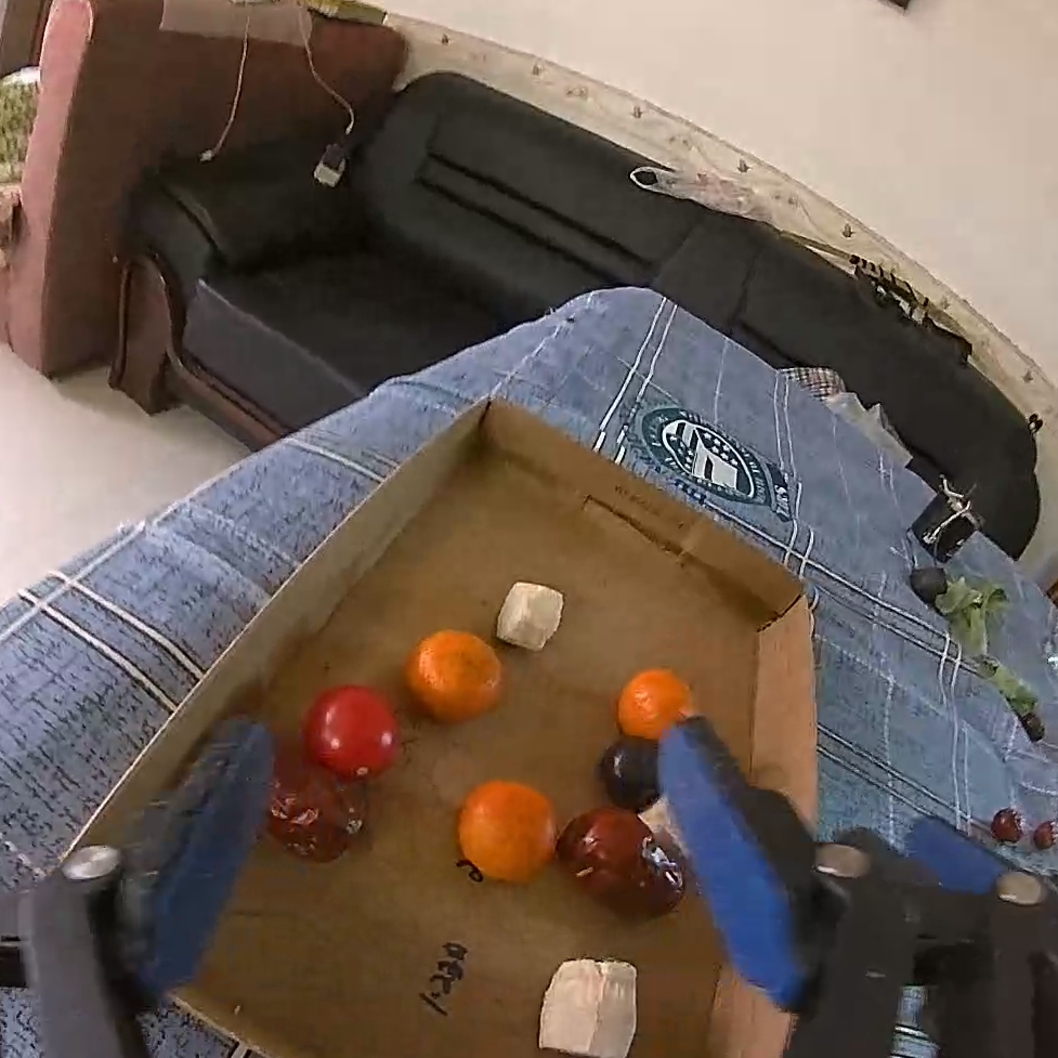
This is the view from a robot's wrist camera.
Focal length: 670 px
### The red tomato at x=348, y=726 — how wide is it in reality?
2.9cm

### Which one is more distant from the lens: the cardboard tray or the dark fruit at x=606, y=848?
the dark fruit

### What distance is the red tomato at x=348, y=726 from the camera at?
19.1cm

